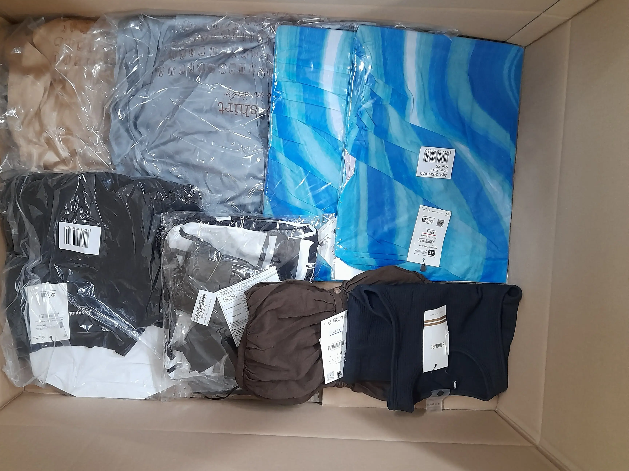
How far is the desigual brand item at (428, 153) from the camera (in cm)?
80.9
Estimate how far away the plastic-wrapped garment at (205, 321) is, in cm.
82.3
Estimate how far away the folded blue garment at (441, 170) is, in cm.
80.9
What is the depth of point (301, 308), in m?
0.80
